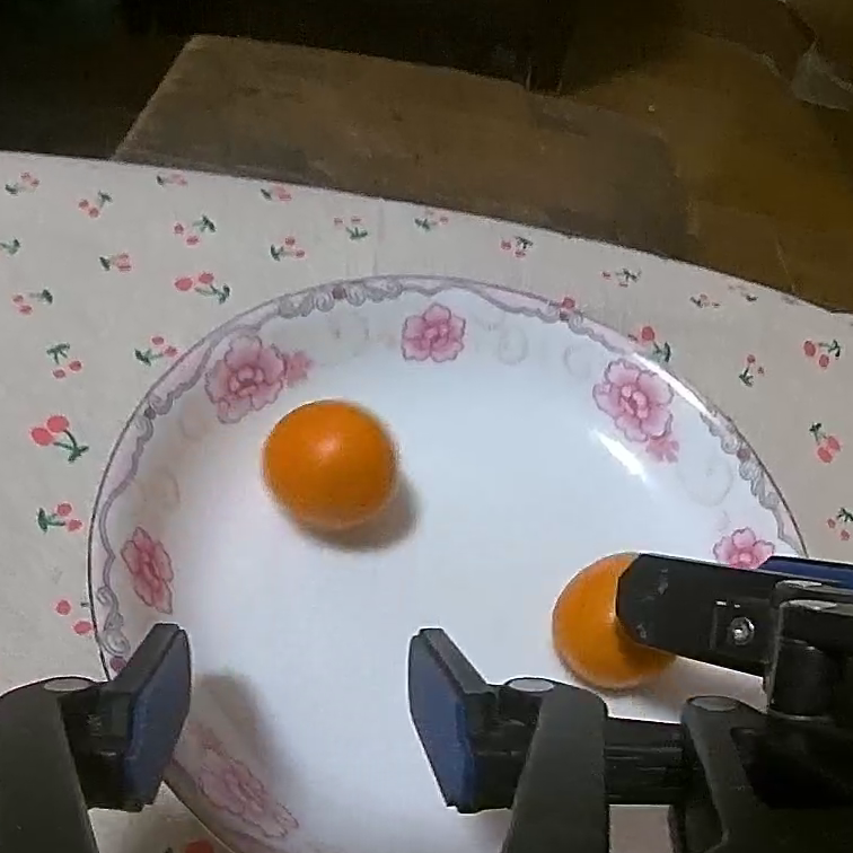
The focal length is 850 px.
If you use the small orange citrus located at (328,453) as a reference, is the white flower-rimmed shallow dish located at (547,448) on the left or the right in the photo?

Right.

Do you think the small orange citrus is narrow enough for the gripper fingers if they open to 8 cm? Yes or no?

Yes.

